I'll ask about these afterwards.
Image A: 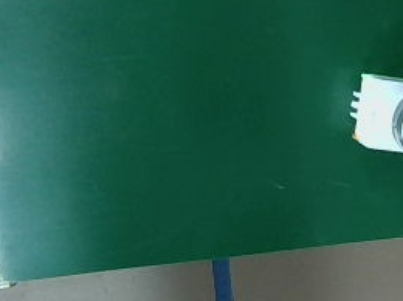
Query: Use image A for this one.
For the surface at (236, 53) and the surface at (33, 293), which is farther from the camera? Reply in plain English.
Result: The more distant is the surface at (33, 293).
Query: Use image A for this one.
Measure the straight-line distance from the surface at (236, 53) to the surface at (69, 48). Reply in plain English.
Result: Estimated: 7 cm.
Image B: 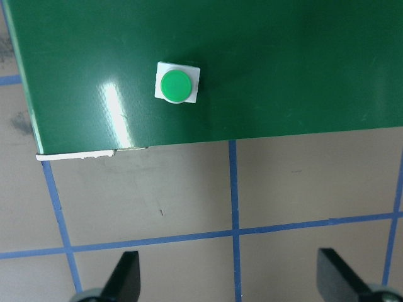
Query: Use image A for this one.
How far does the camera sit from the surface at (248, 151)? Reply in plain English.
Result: Roughly 34 cm.
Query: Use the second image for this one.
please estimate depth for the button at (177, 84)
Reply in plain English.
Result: That's 25 cm.
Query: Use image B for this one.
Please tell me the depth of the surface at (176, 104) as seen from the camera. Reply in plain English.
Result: 29 cm from the camera.
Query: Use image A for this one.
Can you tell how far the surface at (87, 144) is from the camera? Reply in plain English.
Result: The camera is 33 cm from the surface at (87, 144).
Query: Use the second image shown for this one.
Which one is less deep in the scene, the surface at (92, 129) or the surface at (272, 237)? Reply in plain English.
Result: That would be the surface at (92, 129).
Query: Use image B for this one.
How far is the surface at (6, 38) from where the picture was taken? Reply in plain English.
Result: 33 cm, roughly.
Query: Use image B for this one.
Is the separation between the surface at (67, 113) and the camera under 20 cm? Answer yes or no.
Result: no
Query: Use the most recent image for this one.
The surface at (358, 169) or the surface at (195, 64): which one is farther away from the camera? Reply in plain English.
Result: The surface at (358, 169), it's more distant.
